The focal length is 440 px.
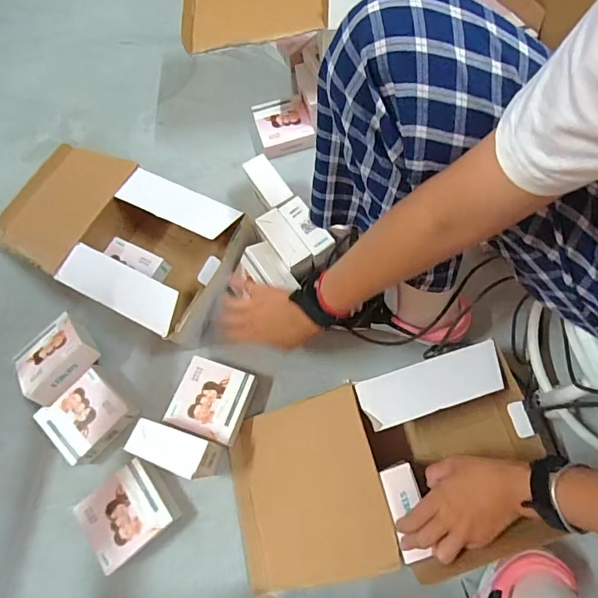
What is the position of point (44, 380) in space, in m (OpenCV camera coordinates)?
(-0.341, 0.105, 0.635)

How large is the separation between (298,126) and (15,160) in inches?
21.88

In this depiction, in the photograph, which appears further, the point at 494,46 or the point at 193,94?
the point at 193,94

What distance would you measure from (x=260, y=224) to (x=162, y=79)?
43.3cm

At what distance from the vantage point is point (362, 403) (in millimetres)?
551

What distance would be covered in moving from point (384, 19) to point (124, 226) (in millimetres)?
533

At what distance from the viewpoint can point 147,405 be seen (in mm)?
685

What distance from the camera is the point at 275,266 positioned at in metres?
0.623

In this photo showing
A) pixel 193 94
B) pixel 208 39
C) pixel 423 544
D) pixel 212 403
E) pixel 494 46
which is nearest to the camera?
pixel 494 46

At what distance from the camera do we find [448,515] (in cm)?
47.6

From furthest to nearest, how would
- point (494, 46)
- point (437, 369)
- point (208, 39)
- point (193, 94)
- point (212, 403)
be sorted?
point (193, 94), point (208, 39), point (212, 403), point (437, 369), point (494, 46)

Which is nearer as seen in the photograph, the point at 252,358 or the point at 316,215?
the point at 316,215

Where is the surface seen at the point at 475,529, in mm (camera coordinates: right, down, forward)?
(184, 234, 468)

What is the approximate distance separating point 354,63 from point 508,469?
1.381ft

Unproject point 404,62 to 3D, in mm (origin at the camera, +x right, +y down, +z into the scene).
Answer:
(77, -173, 294)

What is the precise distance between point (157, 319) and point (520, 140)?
0.498 m

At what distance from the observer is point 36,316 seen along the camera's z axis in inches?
30.02

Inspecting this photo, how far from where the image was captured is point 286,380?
658mm

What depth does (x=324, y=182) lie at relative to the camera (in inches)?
18.96

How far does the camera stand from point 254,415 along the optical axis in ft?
2.140

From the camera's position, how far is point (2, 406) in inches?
27.81

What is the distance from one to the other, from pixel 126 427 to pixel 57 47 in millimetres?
778

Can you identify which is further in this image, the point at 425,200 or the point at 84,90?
the point at 84,90
